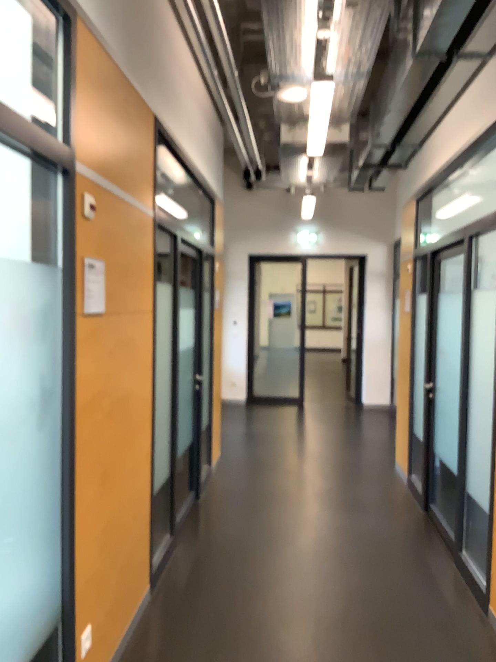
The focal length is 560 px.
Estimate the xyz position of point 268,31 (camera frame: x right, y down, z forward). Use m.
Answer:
(0.13, -1.78, 3.41)

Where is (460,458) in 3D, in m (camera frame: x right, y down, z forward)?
(1.33, 0.83, 3.48)

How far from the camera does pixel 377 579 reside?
326 centimetres

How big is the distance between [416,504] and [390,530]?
2.03 ft

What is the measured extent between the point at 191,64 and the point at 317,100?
1.03m

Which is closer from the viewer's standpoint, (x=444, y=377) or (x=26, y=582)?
(x=26, y=582)

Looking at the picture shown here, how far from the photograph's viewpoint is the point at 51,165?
1.78m

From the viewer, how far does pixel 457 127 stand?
11.9 feet

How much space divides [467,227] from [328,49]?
1.42 m

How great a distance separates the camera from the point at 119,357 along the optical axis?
2.48 meters

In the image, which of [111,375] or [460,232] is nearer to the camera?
[111,375]

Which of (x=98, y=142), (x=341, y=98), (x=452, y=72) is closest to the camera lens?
(x=98, y=142)

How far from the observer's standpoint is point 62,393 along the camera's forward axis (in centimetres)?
190

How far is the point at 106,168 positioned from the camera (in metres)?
2.26

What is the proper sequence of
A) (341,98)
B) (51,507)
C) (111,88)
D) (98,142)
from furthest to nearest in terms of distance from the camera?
(341,98) > (111,88) > (98,142) > (51,507)

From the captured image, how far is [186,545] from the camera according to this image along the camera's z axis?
3.68 meters

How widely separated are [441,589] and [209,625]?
1.33 meters

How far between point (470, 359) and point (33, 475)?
2.56m

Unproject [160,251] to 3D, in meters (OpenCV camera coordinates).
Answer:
(-0.58, -0.49, 3.75)

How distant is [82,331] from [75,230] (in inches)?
14.4

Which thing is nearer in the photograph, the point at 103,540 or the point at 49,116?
the point at 49,116

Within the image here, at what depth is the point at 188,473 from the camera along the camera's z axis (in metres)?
4.41

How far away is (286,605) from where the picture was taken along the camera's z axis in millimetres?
2986
